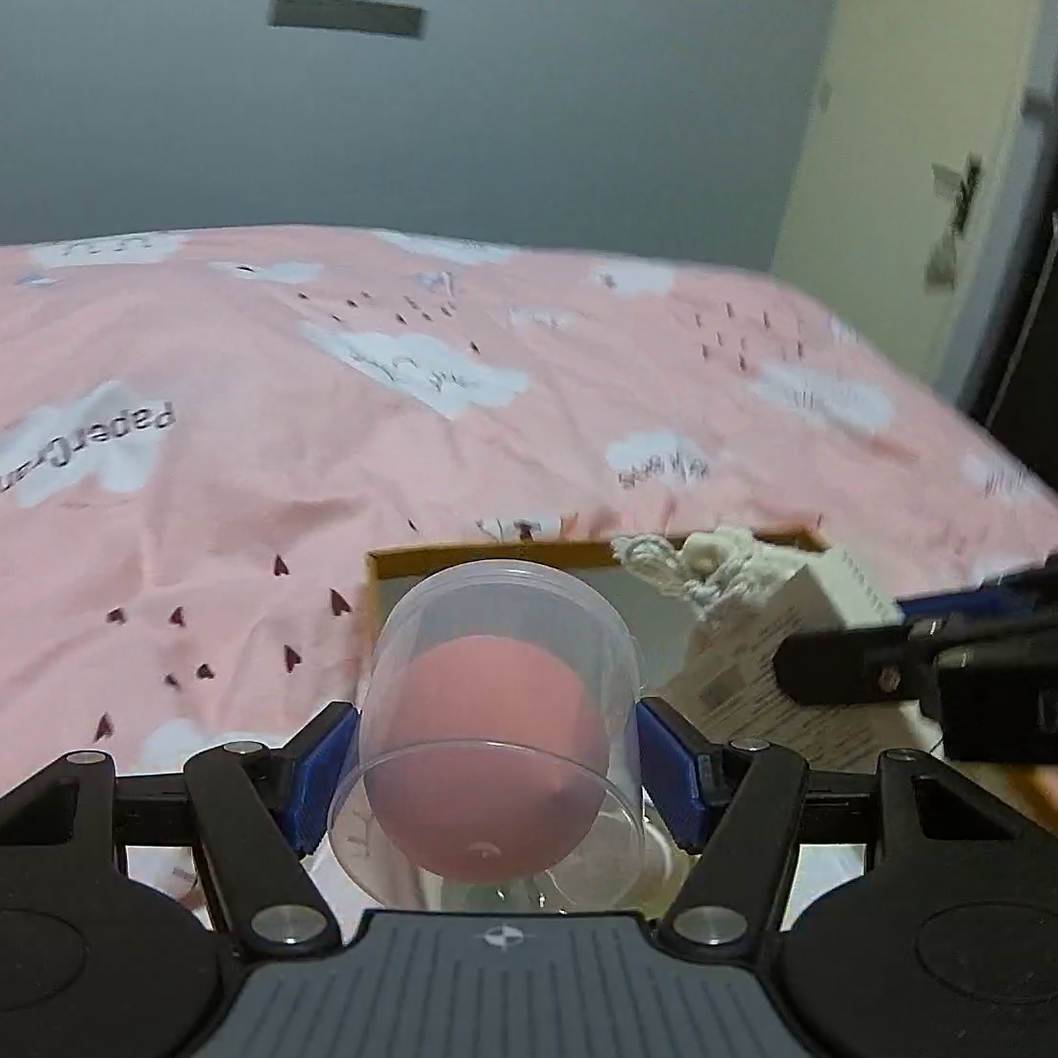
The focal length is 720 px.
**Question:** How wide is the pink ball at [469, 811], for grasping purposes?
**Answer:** Maybe 0.039 metres.

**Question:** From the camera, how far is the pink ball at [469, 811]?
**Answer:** I'd say 0.107 metres.

